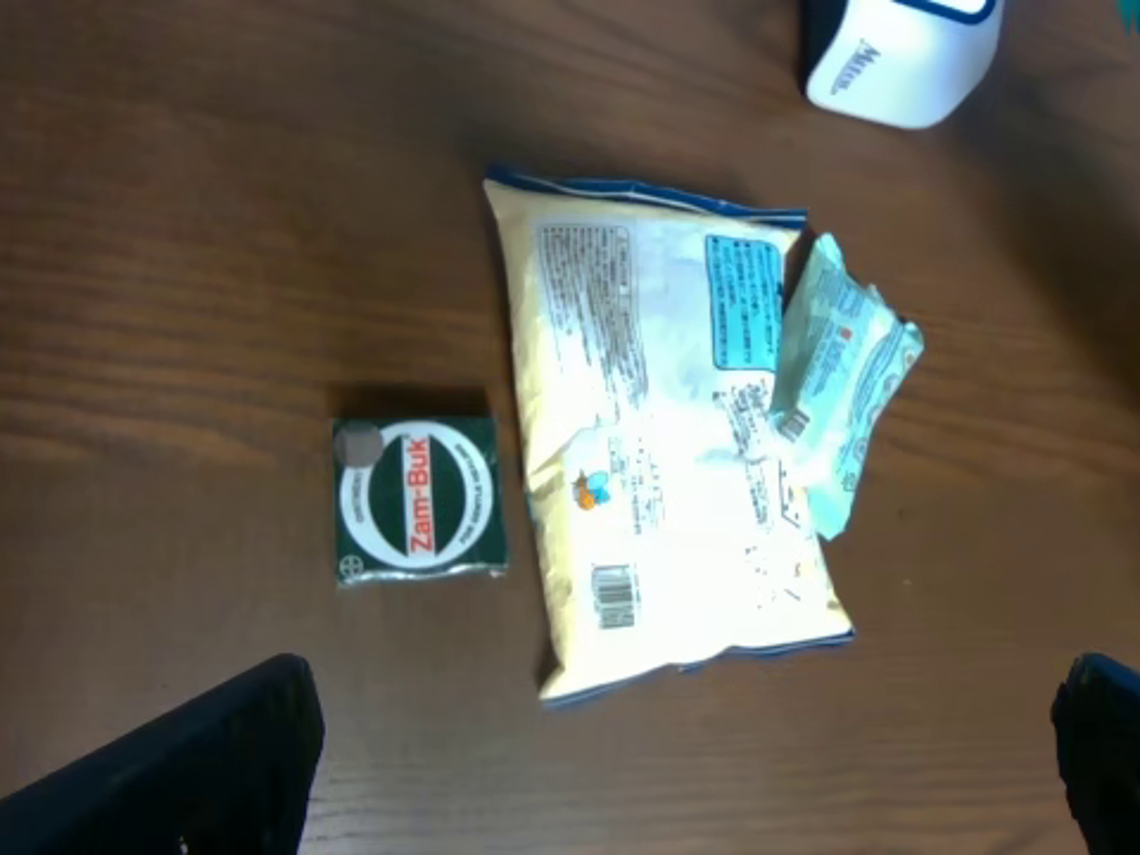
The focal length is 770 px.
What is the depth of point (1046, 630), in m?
0.416
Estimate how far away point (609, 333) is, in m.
0.298
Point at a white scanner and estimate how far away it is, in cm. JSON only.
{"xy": [898, 51], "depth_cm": 38.0}
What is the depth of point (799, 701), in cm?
35.9
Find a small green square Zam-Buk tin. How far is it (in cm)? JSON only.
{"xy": [419, 464], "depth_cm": 29.4}
